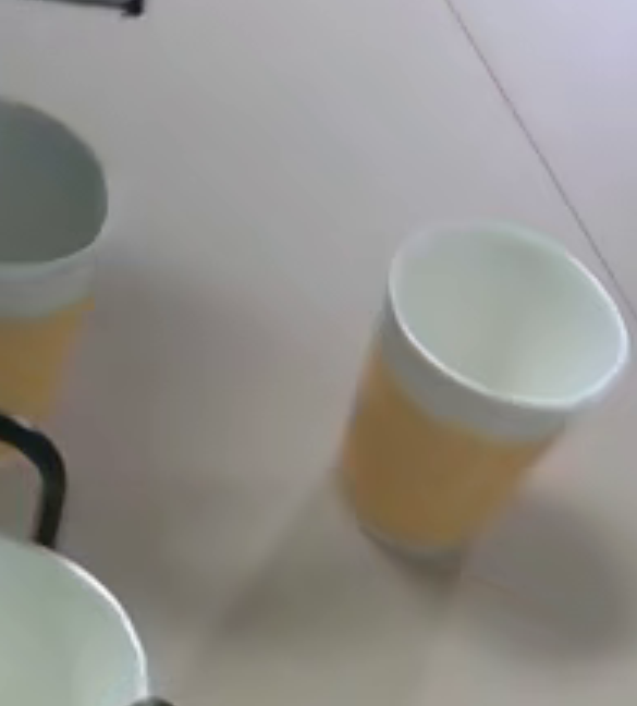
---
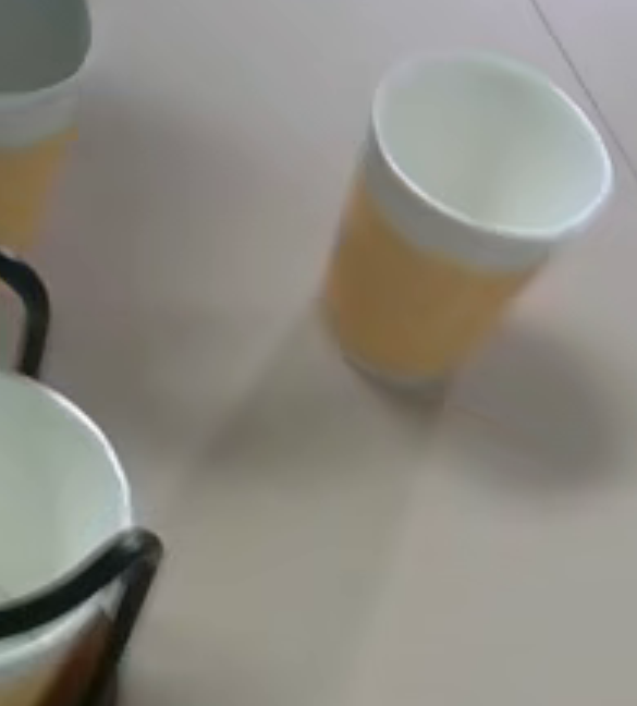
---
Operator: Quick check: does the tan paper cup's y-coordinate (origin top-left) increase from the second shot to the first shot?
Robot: Yes.
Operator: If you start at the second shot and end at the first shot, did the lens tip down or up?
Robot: Up.
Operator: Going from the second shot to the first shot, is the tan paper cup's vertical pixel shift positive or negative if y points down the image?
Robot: Positive.
